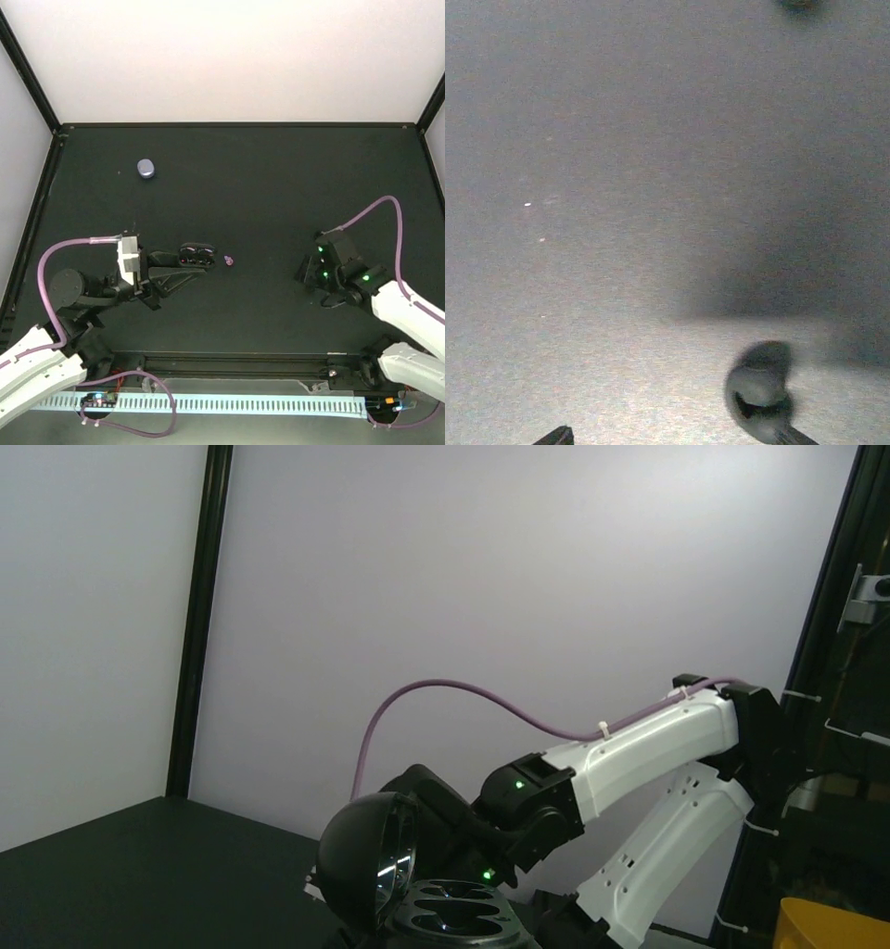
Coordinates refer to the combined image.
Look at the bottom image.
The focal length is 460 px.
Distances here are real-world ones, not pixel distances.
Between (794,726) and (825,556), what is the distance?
0.243 metres

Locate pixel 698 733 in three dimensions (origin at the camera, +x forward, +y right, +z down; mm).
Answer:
(411, 226, 30)

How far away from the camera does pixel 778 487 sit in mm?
641

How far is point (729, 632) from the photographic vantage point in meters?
0.673

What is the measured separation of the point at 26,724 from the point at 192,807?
0.974 ft

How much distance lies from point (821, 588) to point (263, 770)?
940 mm

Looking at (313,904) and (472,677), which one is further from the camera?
(472,677)

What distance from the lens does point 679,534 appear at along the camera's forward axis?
67.3 centimetres

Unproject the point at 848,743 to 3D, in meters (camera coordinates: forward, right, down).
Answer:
(0.651, 0.577, 0.062)

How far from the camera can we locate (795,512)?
0.640 m

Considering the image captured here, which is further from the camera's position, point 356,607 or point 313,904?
point 356,607

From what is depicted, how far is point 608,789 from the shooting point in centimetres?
38.9

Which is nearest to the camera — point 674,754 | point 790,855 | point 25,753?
point 674,754

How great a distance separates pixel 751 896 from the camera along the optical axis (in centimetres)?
69.1

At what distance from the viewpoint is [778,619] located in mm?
658

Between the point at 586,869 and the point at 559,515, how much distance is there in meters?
0.573

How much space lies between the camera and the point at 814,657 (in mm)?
638
